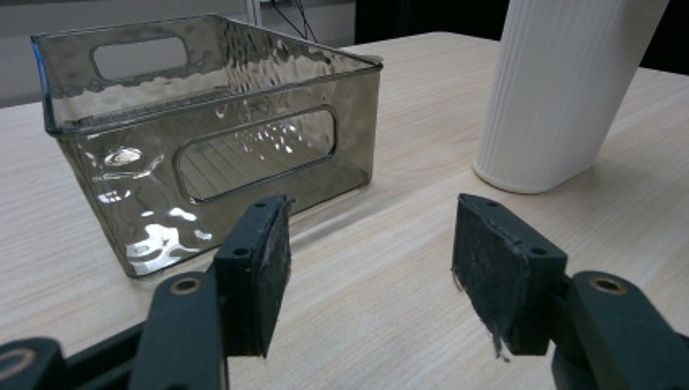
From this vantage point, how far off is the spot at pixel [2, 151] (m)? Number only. 0.287
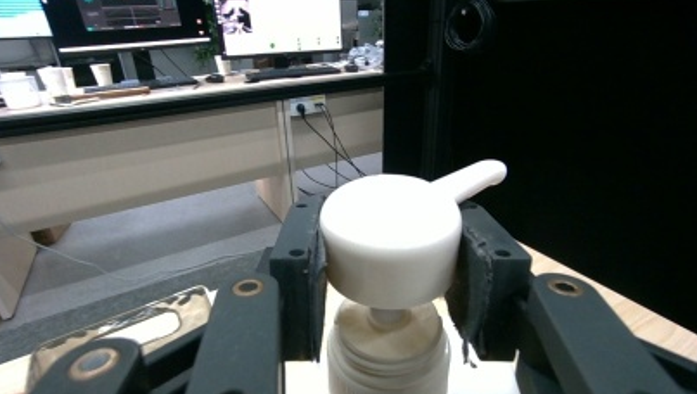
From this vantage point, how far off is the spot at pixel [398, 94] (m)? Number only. 1.418
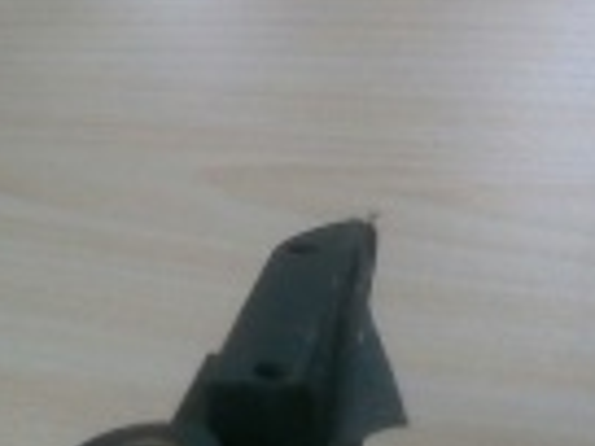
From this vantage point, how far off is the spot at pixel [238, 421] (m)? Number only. 0.074
